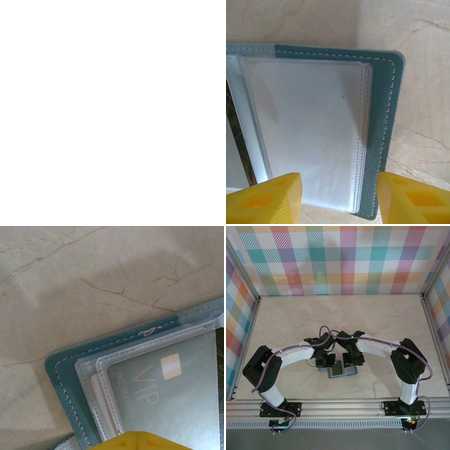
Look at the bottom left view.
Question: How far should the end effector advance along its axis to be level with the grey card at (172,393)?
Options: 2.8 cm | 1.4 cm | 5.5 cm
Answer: 1.4 cm

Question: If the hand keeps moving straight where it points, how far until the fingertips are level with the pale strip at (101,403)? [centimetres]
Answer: 0.5 cm.

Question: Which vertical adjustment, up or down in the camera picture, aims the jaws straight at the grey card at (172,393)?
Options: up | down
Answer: up

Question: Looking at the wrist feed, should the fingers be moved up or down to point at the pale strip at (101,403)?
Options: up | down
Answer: up

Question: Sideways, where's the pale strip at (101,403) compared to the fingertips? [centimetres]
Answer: 1.5 cm left.

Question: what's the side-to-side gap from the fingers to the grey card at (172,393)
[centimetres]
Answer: 1.6 cm right.

